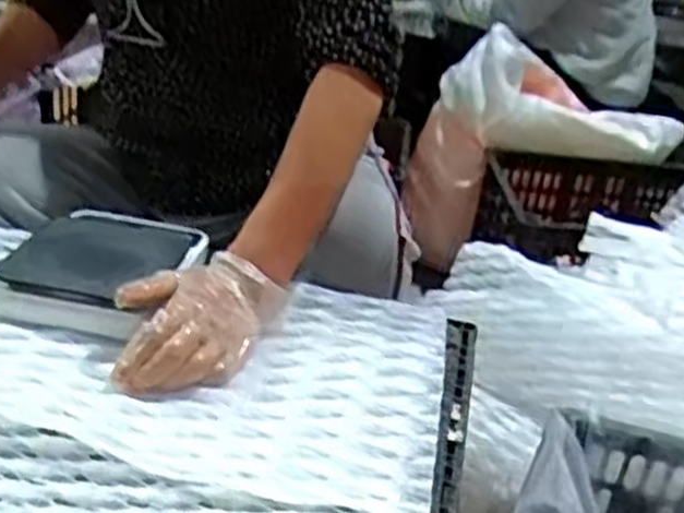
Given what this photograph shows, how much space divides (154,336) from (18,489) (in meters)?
0.146

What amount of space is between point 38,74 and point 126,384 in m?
0.703

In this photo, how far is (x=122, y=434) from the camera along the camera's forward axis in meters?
0.590

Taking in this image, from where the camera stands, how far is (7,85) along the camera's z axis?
1.146 meters

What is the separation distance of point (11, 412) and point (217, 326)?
0.541 ft

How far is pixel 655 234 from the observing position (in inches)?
51.16

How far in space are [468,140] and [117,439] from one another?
131.0cm

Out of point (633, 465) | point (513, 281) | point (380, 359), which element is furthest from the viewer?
point (513, 281)

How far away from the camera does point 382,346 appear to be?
71.5cm

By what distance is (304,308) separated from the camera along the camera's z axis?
77.6cm

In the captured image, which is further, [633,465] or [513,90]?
[513,90]

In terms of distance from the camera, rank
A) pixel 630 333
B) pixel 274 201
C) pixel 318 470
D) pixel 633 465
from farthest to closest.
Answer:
1. pixel 630 333
2. pixel 633 465
3. pixel 274 201
4. pixel 318 470

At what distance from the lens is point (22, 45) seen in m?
1.144

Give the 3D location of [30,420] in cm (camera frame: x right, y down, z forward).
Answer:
(-21.8, 11.5, 58.8)

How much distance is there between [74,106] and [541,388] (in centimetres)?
83.6

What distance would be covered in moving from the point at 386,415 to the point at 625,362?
546 millimetres

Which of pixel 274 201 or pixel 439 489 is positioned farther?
pixel 274 201

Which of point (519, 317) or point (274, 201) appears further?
point (519, 317)

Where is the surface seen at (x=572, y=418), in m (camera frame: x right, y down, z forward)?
(0.251, 0.177, 0.932)

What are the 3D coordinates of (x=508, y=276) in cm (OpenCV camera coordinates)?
(24.4, 3.0, 124.7)

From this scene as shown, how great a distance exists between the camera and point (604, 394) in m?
1.071

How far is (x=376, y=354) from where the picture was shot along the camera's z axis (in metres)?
0.707

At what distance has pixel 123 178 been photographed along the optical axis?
3.325ft
